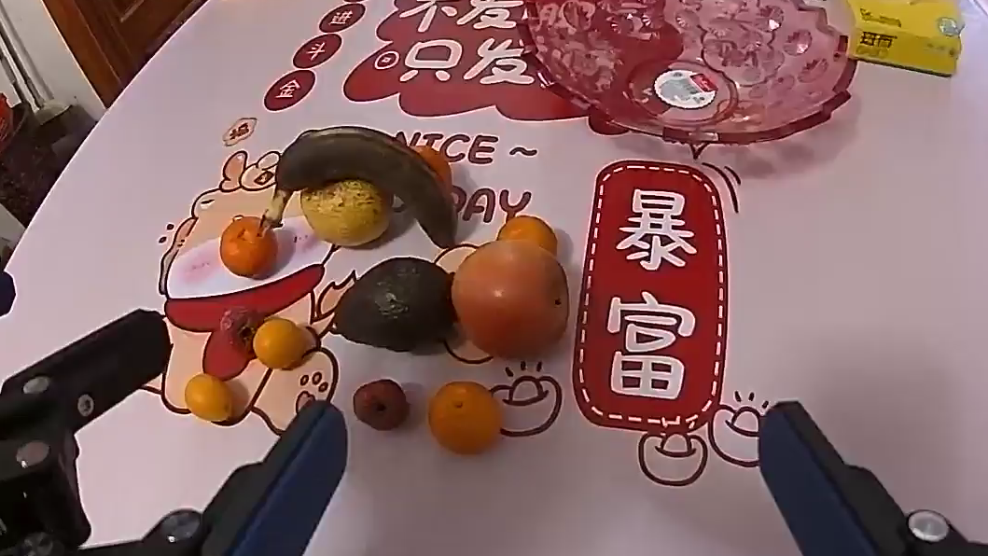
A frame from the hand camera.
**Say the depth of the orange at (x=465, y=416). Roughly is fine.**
11in.

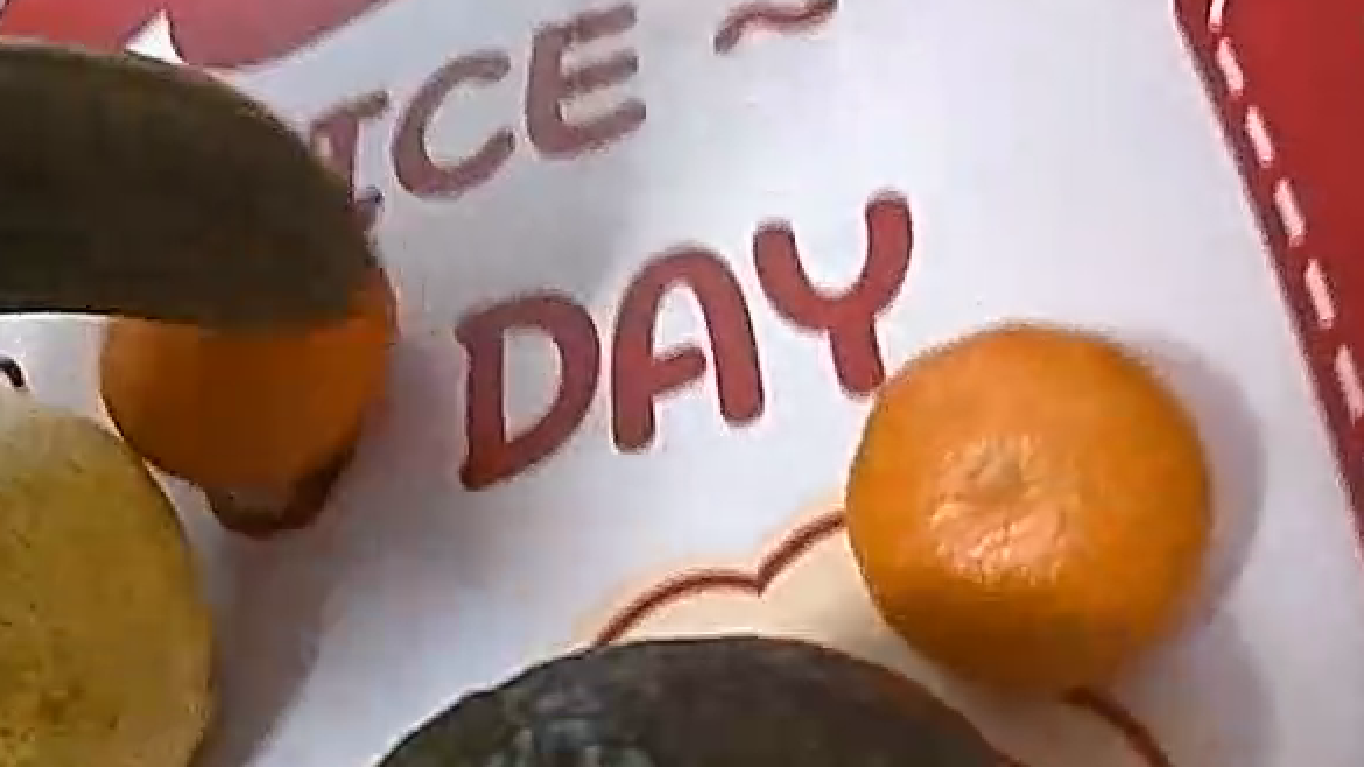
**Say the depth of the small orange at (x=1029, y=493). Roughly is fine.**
5in.

